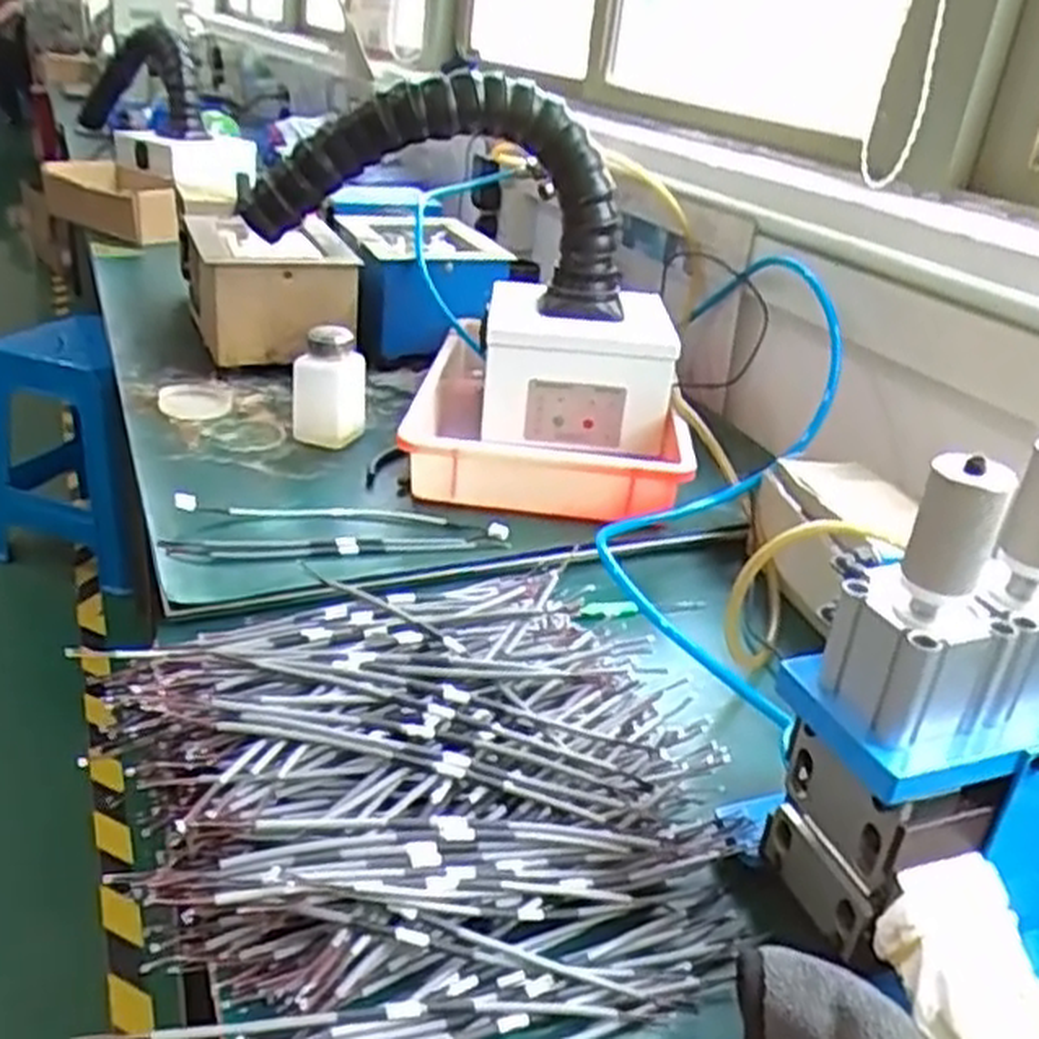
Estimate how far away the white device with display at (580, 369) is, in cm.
96.6
